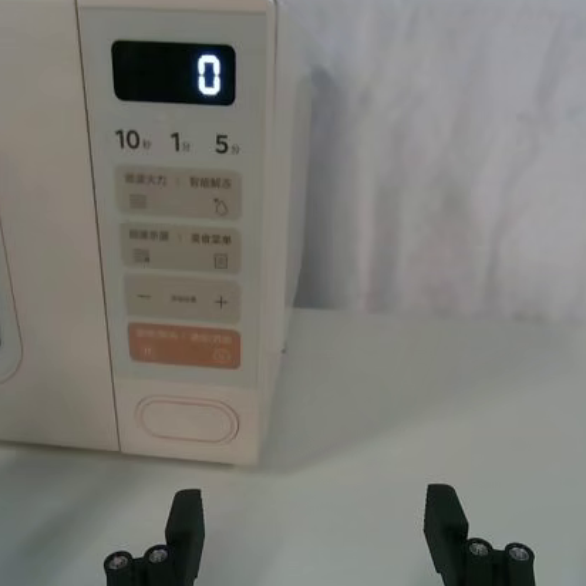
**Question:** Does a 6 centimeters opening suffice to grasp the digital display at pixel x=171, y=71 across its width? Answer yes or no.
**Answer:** yes

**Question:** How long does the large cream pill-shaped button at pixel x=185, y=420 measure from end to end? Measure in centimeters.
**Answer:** Physically, the large cream pill-shaped button at pixel x=185, y=420 is about 5.7 centimeters in length.

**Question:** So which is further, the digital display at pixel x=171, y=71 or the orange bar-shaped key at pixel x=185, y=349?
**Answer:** Comparing the digital display at pixel x=171, y=71 with the orange bar-shaped key at pixel x=185, y=349, the object at greater depth is the orange bar-shaped key.

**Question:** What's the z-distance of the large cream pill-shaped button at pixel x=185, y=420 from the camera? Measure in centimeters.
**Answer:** The large cream pill-shaped button at pixel x=185, y=420 appears at a camera distance of 30.7 centimeters.

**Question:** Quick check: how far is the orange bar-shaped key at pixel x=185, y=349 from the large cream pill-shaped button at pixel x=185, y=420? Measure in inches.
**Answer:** Measured point to point, the orange bar-shaped key at pixel x=185, y=349 and the large cream pill-shaped button at pixel x=185, y=420 are 1.8 inches apart.

